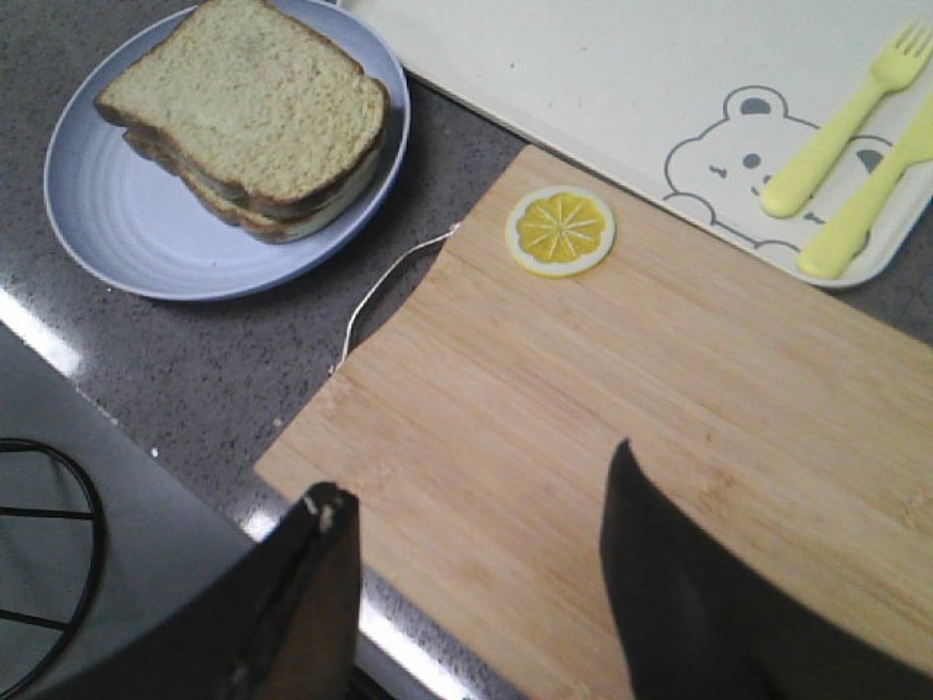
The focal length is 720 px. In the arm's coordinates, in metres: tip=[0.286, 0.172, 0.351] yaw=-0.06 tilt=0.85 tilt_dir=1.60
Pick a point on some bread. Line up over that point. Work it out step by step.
Bread: at (248, 102)
Where the gripper would land: (535, 644)
Error right in the image ≈ -0.141 m
Error up in the image ≈ 0.275 m
Image right, in the arm's axes = (cos(yaw), sin(yaw)) = (cos(-0.06), sin(-0.06)) = (0.998, -0.060)
Image up, in the arm's axes = (-sin(yaw), cos(yaw)) = (0.060, 0.998)
Move = error right · image right + error up · image up = -0.141 · (0.998, -0.060) + 0.275 · (0.060, 0.998) = (-0.124, 0.283) m
Goal = tip + move = (0.286, 0.172) + (-0.124, 0.283) = (0.162, 0.455) m
Distance to move = √((-0.124)² + 0.283²) = 0.309 m
Already lined up (within 0.02 m)? 0.309 ≥ 0.02, so no
